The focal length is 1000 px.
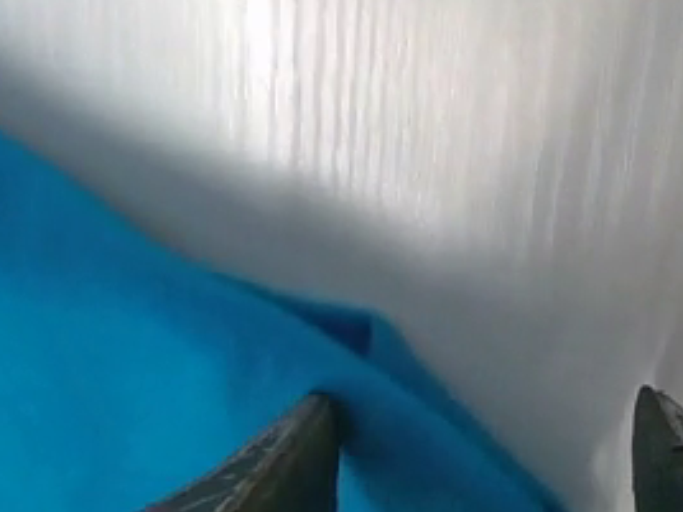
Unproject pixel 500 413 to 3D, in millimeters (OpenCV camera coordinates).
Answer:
(26, 26, 162)

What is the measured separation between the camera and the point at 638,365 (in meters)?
0.147

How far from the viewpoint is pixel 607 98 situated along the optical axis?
0.446ft

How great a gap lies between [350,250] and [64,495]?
0.070m

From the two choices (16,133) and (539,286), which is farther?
(16,133)

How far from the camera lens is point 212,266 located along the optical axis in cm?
18.3

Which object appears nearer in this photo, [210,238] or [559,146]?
[559,146]

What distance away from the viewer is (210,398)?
0.533ft

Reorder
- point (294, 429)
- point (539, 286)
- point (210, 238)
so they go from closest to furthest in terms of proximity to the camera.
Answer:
1. point (294, 429)
2. point (539, 286)
3. point (210, 238)

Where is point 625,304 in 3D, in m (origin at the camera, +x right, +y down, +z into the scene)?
(0.042, 0.007, 0.144)

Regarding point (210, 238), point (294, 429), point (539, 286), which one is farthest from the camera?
point (210, 238)

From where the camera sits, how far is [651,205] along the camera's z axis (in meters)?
0.138

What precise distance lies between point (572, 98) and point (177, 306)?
2.76 inches

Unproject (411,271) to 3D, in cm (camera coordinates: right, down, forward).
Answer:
(1.2, 0.3, 16.2)

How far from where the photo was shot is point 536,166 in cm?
14.5

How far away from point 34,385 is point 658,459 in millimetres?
109

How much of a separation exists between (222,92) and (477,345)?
0.192 ft

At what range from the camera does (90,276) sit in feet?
0.557

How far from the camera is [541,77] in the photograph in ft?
0.460

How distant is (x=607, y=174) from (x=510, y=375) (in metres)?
0.038

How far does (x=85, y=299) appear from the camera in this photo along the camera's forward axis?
0.557ft

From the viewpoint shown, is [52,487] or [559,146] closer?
[559,146]

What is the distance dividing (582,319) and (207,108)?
71 mm
